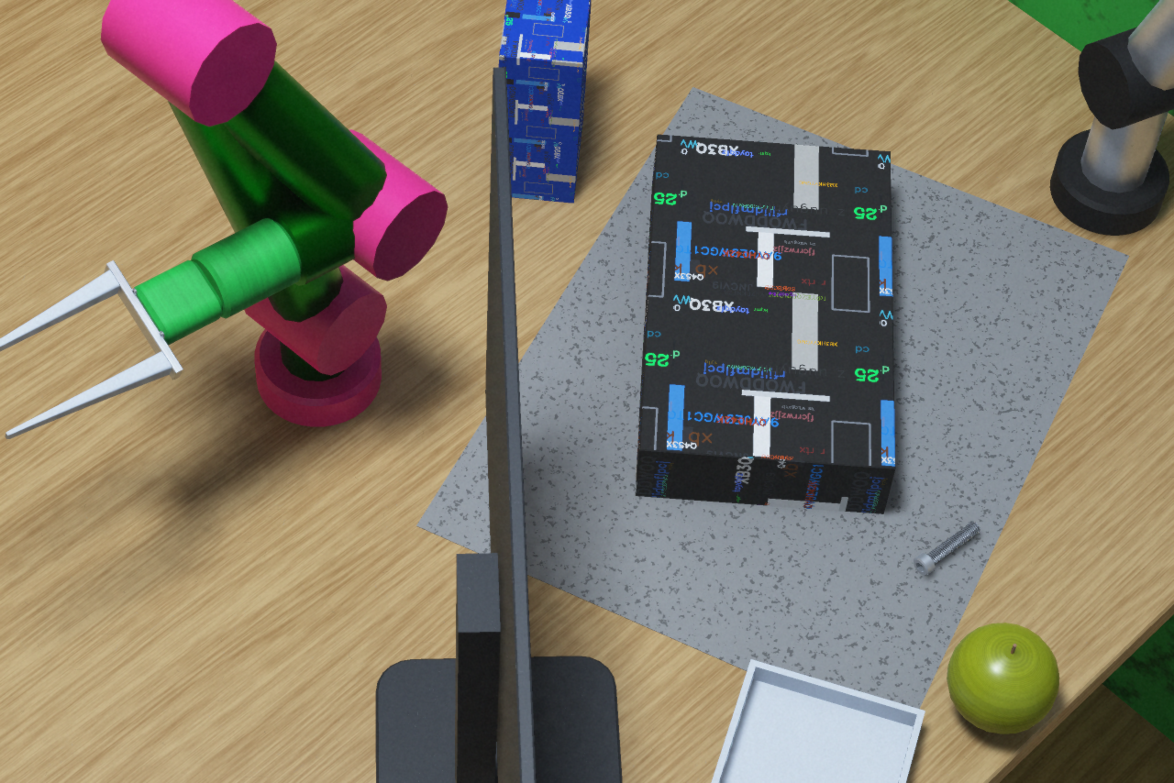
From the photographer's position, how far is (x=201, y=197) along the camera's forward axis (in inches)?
81.24

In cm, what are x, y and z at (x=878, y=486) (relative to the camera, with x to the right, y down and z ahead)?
(21.5, 7.0, 188.3)

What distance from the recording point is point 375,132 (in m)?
2.113

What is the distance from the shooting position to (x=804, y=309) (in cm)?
194.6

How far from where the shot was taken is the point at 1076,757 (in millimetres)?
2706

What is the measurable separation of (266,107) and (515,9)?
1.369 ft

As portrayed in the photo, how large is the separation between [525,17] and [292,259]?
14.43 inches

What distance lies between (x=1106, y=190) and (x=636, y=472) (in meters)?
0.467

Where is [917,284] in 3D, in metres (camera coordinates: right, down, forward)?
(0.265, -0.086, 2.044)

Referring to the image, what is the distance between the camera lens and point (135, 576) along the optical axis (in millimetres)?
1854

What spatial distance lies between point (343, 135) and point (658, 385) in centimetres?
35.0

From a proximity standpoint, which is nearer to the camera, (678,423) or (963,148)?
(678,423)

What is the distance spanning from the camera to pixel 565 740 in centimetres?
178.1

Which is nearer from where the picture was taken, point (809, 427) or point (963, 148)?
point (809, 427)

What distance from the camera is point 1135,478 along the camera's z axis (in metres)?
1.945

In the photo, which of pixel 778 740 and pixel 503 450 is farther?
pixel 778 740

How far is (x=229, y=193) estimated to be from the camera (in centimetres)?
168.5
